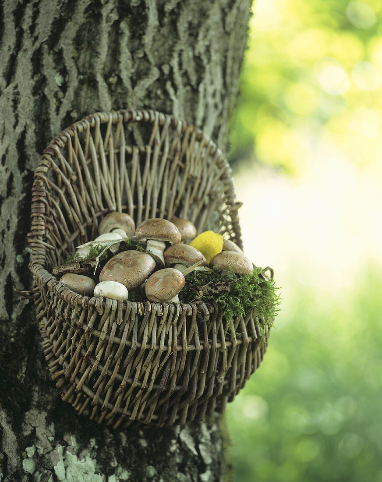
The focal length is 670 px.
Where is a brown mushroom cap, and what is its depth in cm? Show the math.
Pixel: (128, 268)
Edge pixels: (100, 274), (154, 263)
Span in pixels = √((154 - 100)² + (274 - 263)²) = 55 px
Actual span ≈ 5.7 cm
Depth = focal length × actual span / span in pixels = 670 × 5.7 / 55 = 69.4 cm
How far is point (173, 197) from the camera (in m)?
0.850
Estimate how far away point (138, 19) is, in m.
0.833
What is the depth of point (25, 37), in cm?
78.3
